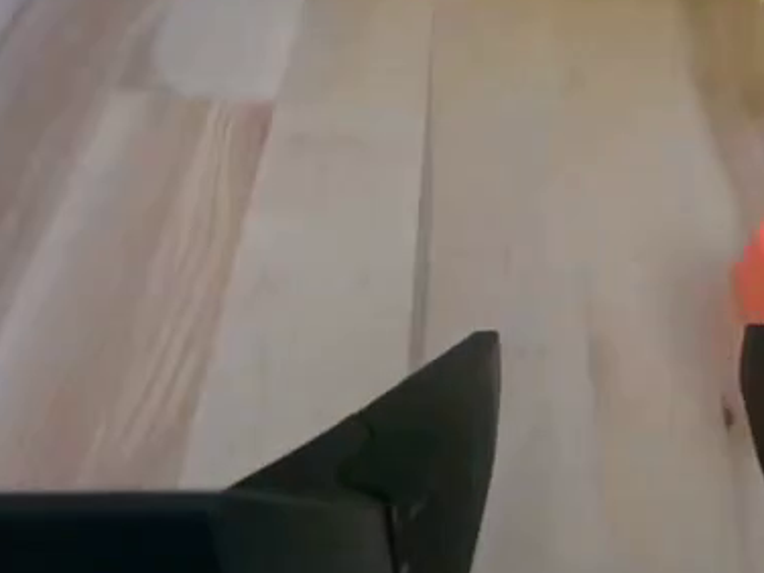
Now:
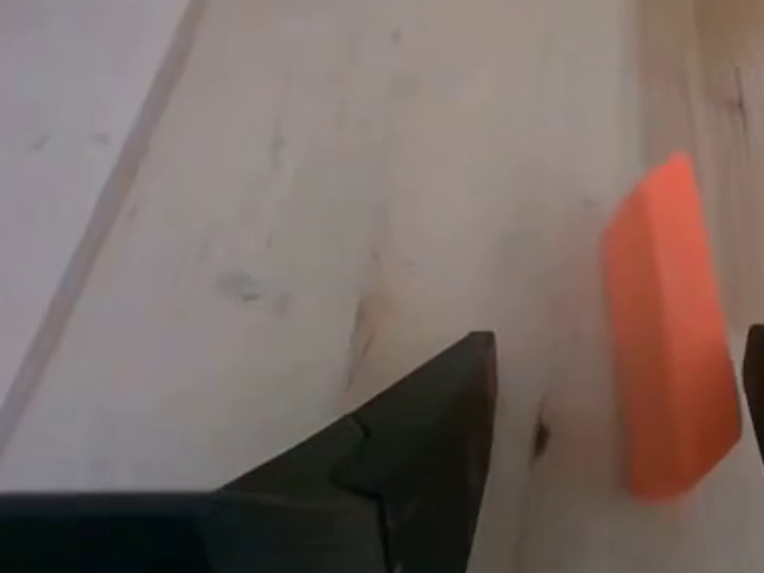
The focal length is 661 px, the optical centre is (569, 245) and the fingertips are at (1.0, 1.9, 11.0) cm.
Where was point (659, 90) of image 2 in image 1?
[739, 168]
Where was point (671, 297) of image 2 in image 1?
out of view
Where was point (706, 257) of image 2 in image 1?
out of view
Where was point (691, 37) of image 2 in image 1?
[748, 125]
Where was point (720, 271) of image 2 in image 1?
out of view
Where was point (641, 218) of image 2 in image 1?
[763, 261]
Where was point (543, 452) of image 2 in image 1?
[732, 426]
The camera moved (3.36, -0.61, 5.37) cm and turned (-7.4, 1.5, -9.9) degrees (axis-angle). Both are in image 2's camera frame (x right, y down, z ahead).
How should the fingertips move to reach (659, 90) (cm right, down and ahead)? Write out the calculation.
Same point in image 1: (739, 168)
Lens distortion: small
With the camera's turn undone = (739, 168) rotated by (7.4, -1.5, 9.9) degrees = (742, 111)
Disparity in x = 742 − 659 = 83 px
Pixels from centre = 742 − 569 = 173 px
Depth = (focal length × move right − pixels from centre × move ahead) ÷ disparity = (661 × 3.36 − 173 × 5.37) ÷ 83 = (2220.96 − 929.01) ÷ 83 = 1291.95 ÷ 83 = 15.6 cm
Right of the camera = (x − centre x) × depth ÷ focal length = (659 − 569) × 15.6 ÷ 661 = 2.1 cm
Down from the camera = (y − centre y) × depth ÷ focal length = (90 − 245) × 15.6 ÷ 661 = -3.7 cm
From the fingertips = (right, down, depth) − fingertips = (2.1, -3.7, 15.6) − (1.0, 1.9, 11.0) = (1.1, -5.6, 4.6) cm
If I closed now, would that point be between the fingertips? no
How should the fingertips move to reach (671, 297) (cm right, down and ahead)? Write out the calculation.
Same point in image 1: out of view, so can't triangulate
Estimated depth ≈ 11.1 cm
Right of the camera = (x − centre x) × depth ÷ focal length = (671 − 569) × 11.1 ÷ 661 = 1.7 cm
Down from the camera = (y − centre y) × depth ÷ focal length = (297 − 245) × 11.1 ÷ 661 = 0.9 cm
From the fingertips = (right, down, depth) − fingertips = (1.7, 0.9, 11.1) − (1.0, 1.9, 11.0) = (0.7, -1.0, 0.1) cm
If I closed now, would that point be between the fingertips? yes
